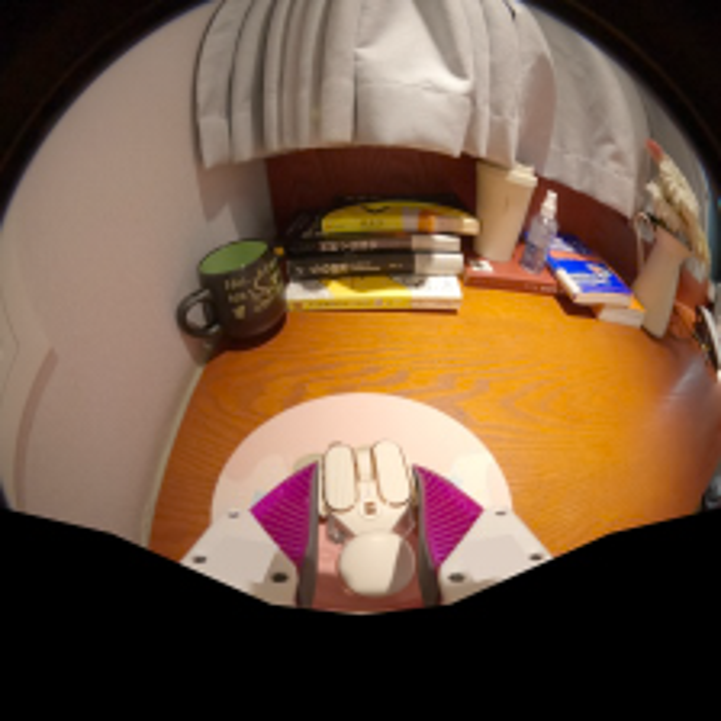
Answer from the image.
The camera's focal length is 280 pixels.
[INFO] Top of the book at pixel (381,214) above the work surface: 0.095 m
